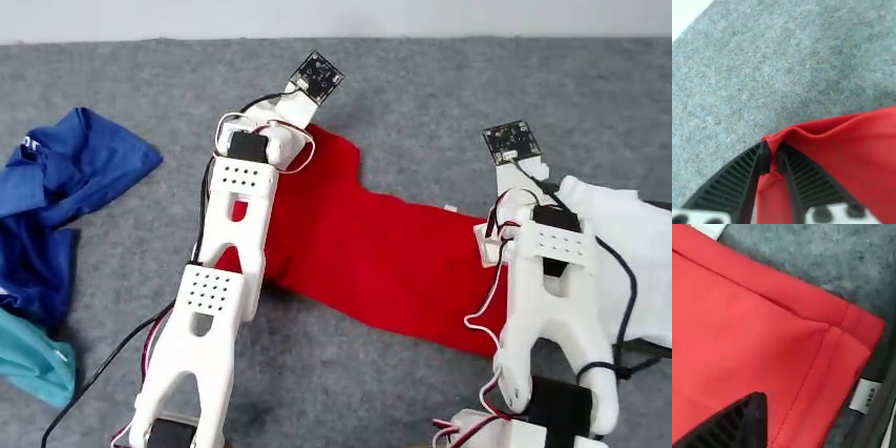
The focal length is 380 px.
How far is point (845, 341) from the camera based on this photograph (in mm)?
159

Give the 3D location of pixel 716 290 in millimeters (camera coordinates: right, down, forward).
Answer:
(-28, -19, 157)

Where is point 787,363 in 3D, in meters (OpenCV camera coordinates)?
(0.001, 0.012, 0.160)

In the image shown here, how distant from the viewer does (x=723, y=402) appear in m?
0.161

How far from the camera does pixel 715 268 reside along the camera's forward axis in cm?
15.5

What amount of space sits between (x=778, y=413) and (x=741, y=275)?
60 millimetres

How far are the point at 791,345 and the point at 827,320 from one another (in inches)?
0.73

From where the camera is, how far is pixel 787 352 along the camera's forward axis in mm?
160

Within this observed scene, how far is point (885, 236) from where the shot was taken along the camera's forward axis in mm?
164

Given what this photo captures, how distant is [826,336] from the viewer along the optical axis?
0.159 meters

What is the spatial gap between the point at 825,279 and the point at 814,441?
0.070 metres

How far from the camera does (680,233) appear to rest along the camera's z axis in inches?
5.98

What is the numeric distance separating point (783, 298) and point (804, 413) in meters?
0.050

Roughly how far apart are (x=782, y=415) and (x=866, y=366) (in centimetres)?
4.2

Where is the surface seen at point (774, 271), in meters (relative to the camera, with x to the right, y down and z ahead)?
(-0.004, -0.027, 0.158)

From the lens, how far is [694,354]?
159 millimetres

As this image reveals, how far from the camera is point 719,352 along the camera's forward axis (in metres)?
0.159
